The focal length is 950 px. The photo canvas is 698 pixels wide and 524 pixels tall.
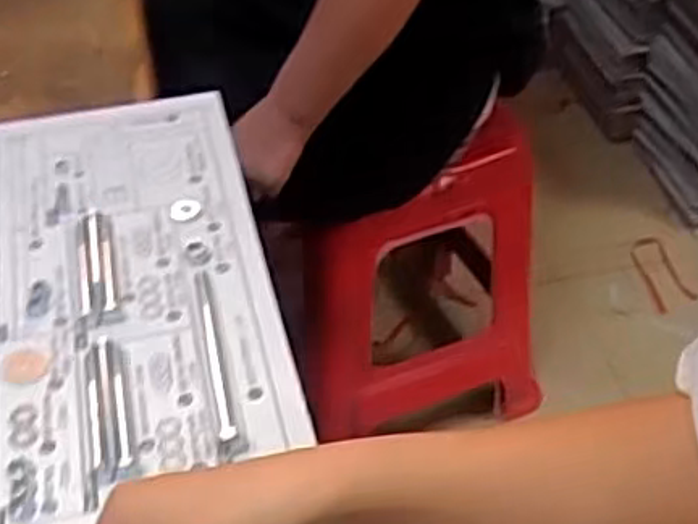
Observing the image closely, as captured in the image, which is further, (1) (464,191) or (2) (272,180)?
(1) (464,191)

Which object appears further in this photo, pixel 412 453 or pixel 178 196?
pixel 178 196

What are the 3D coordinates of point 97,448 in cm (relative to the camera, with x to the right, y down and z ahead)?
(-14.3, 10.7, 54.1)

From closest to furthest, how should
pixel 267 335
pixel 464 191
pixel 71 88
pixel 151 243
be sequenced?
pixel 267 335, pixel 151 243, pixel 71 88, pixel 464 191

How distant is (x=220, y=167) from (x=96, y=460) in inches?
11.35

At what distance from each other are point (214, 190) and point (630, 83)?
58.11 inches

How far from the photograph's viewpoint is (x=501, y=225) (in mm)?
1284

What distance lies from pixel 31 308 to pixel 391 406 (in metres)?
0.79

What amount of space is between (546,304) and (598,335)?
0.356ft

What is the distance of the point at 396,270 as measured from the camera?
1667 millimetres

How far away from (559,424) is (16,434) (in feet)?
1.05

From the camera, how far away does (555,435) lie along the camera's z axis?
44.1 cm

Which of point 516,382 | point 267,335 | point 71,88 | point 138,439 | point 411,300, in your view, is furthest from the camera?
point 411,300

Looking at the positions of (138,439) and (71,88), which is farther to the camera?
(71,88)

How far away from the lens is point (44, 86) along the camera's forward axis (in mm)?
871

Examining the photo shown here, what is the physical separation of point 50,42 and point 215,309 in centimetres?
41.6

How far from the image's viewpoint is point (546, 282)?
1.76m

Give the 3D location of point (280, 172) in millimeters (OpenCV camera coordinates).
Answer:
(-69, -90, 961)

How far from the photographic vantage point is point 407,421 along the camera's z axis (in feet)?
4.49

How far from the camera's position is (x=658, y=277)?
1.74 meters

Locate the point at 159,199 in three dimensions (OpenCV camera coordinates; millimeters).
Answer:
(-143, -47, 720)

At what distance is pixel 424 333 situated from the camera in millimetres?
1660

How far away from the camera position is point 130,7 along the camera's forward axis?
37.60 inches
